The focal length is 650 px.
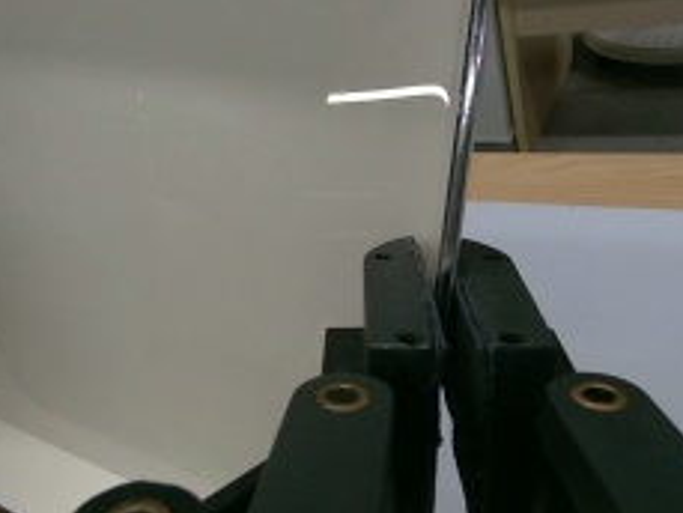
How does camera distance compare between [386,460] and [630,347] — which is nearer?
[386,460]

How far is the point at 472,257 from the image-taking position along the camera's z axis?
103 millimetres

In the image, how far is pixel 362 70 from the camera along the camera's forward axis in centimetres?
13.5

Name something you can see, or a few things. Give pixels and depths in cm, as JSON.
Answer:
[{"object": "plate", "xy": [177, 177], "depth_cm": 16.7}]

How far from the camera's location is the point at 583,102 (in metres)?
1.693

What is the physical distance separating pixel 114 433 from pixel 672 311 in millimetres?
256

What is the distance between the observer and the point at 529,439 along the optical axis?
0.247 ft

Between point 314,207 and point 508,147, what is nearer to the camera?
point 314,207

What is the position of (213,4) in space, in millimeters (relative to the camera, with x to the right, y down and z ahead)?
(-30, -60, 154)

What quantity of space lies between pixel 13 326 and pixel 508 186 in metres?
0.346

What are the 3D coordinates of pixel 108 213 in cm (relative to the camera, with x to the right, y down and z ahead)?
(-6.2, -1.2, 17.7)

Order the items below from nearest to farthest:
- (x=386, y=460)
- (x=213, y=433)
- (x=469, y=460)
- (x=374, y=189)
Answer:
(x=386, y=460) → (x=469, y=460) → (x=374, y=189) → (x=213, y=433)

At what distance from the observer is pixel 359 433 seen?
0.064m

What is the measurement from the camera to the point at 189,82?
0.163m

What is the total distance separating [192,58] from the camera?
162 millimetres

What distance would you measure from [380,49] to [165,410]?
0.105 meters

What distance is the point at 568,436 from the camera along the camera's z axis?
6.2 centimetres
